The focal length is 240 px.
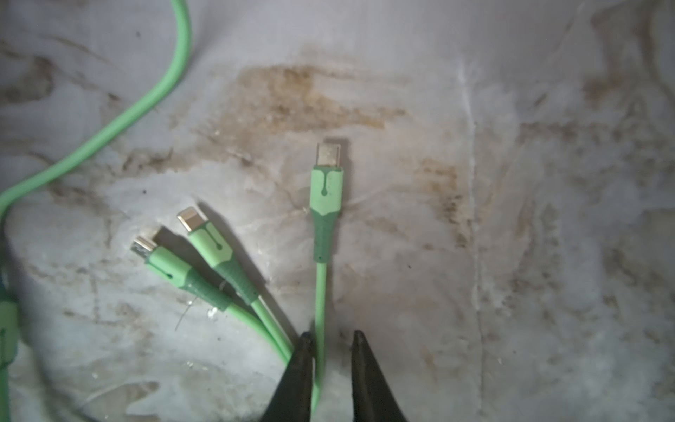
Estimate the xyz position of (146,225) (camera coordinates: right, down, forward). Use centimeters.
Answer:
(-6.8, 0.5, 8.6)

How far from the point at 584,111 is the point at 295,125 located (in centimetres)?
9.8

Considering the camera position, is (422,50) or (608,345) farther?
(608,345)

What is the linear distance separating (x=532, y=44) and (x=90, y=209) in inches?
6.28

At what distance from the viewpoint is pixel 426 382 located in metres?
0.10

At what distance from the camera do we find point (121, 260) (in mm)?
89

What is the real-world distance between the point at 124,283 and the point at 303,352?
7.3 cm

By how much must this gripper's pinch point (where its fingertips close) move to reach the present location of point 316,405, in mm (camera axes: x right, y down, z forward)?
(-7, 29, 7)

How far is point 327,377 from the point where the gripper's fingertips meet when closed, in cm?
1.7

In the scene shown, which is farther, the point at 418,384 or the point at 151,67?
the point at 418,384

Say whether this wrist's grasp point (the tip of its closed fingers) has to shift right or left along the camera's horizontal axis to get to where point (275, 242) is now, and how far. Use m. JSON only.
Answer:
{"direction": "left", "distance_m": 0.022}

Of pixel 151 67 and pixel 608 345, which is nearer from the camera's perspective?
pixel 151 67

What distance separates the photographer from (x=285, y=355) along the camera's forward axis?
0.10m

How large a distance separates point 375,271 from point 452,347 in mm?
46

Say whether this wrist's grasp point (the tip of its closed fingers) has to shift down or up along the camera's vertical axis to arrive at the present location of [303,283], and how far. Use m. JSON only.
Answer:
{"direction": "up", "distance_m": 0.024}

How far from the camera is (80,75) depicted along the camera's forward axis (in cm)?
7.6

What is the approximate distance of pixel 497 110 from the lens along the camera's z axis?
80 millimetres

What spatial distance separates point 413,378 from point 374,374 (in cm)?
4.2

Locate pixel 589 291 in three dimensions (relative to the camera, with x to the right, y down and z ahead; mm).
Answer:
(102, 30, 93)

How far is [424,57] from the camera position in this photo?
0.08 m

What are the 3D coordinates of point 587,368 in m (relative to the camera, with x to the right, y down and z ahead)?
(0.109, 0.063, 0.100)

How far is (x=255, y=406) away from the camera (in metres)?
0.10

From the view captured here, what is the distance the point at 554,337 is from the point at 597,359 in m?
0.02

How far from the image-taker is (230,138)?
0.264ft

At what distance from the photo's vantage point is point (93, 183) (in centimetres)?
8.3
